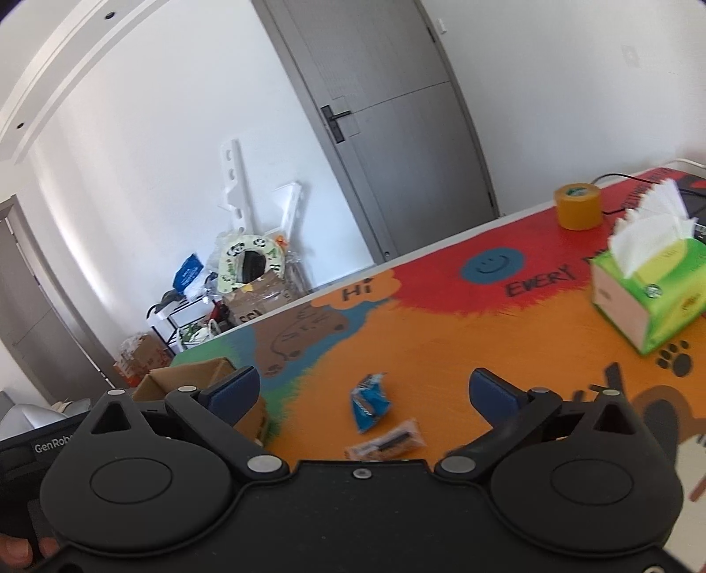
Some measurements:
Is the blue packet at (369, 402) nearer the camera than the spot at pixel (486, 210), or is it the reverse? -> blue packet at (369, 402)
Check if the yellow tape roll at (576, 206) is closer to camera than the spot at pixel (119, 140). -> yes
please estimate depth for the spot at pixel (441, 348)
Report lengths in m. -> 0.35
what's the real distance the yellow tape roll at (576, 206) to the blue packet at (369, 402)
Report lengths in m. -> 0.40
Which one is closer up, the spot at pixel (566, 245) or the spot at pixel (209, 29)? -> spot at pixel (566, 245)
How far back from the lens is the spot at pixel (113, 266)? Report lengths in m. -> 2.00
